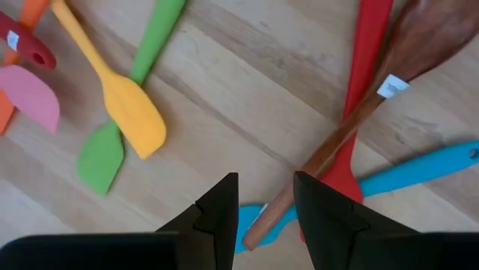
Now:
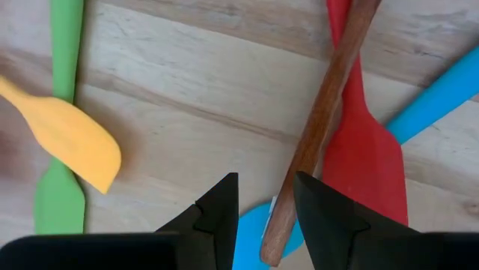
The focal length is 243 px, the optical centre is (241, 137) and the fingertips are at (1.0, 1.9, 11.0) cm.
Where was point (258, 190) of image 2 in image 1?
[256, 193]
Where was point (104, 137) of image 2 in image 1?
[157, 119]
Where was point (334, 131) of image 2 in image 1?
[323, 174]
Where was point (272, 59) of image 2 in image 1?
[297, 108]
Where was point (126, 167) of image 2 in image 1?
[165, 145]
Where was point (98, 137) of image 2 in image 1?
[152, 117]
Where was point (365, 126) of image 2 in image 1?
[344, 177]
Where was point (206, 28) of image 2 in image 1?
[258, 70]
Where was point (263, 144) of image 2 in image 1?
[271, 164]
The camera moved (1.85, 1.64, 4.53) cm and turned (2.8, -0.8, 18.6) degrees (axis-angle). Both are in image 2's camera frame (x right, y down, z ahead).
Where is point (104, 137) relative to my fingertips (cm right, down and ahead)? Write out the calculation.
Same point in image 1: (157, 119)
Lens distortion: small
Corrected for the turn = (157, 119) rotated by (-2.8, 0.8, -18.6) degrees = (161, 158)
Disparity in x = 161 − 104 = 57 px
Pixels from centre = 161 − 241 = -80 px
Depth = (focal length × move right − pixels from centre × move ahead) / disparity = (243 × 1.85 − (-80) × 4.53) / 57 = (449.55 − (-362.4)) / 57 = 811.95 / 57 = 14.2 cm
Right of the camera = (x − centre x) × depth / focal length = (104 − 241) × 14.2 / 243 = -8.0 cm
Down from the camera = (y − centre y) × depth / focal length = (137 − 137) × 14.2 / 243 = 0.0 cm
Offset = (right, down, depth) − fingertips = (-8.0, 0.0, 14.2) − (1.0, 1.9, 11.0) = (-9.0, -1.9, 3.2) cm
Between the fingers? no
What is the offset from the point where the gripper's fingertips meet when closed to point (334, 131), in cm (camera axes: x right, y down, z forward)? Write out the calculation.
Same point in image 1: (323, 174)
Lens distortion: small
Corrected for the turn = (323, 174) rotated by (-2.8, 0.8, -18.6) degrees = (337, 157)
Disparity in y = 157 − 131 = 26 px
Pixels from centre = 157 − 137 = 20 px
Depth = (focal length × move down − pixels from centre × move ahead) / disparity = (243 × 1.64 − 20 × 4.53) / 26 = (398.52 − 90.6) / 26 = 307.92 / 26 = 11.8 cm
Right of the camera = (x − centre x) × depth / focal length = (334 − 241) × 11.8 / 243 = 4.5 cm
Down from the camera = (y − centre y) × depth / focal length = (131 − 137) × 11.8 / 243 = -0.3 cm
Offset = (right, down, depth) − fingertips = (4.5, -0.3, 11.8) − (1.0, 1.9, 11.0) = (3.5, -2.2, 0.8) cm
Between the fingers? no
